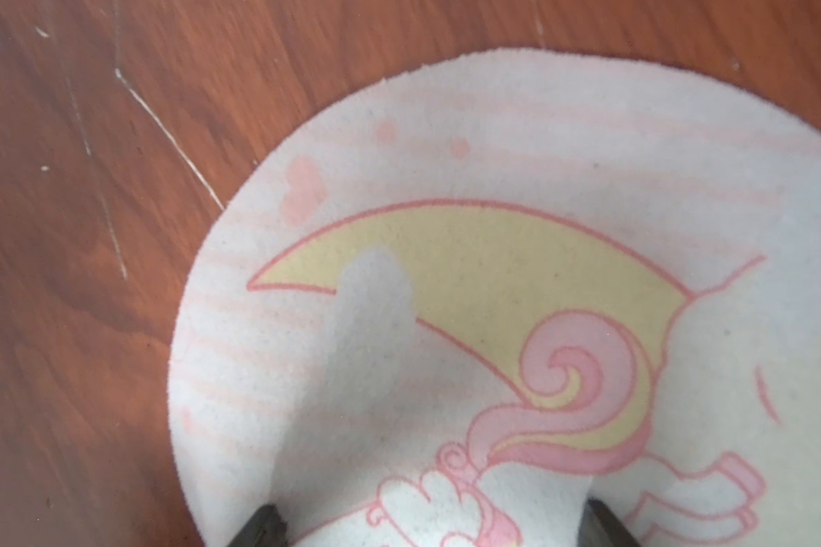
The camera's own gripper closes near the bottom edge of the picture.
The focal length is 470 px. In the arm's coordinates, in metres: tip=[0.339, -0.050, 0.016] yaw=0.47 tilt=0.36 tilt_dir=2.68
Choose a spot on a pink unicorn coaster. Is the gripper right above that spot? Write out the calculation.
Pink unicorn coaster: pixel (554, 281)
Going straight down, the gripper lands at: (445, 514)
Error right in the image ≈ 0.020 m
Error up in the image ≈ 0.049 m
Image right, in the arm's axes = (cos(yaw), sin(yaw)) = (cos(0.47), sin(0.47)) = (0.892, 0.453)
Image up, in the arm's axes = (-sin(yaw), cos(yaw)) = (-0.453, 0.892)
Move = error right × image right + error up × image up = 0.020 × (0.892, 0.453) + 0.049 × (-0.453, 0.892) = (-0.004, 0.053) m
New position = tip + move = (0.339, -0.050) + (-0.004, 0.053) = (0.335, 0.003) m
Distance to move = √((-0.004)² + 0.053²) = 0.053 m
Lined up (within 0.02 m)? 0.053 ≥ 0.02, so no
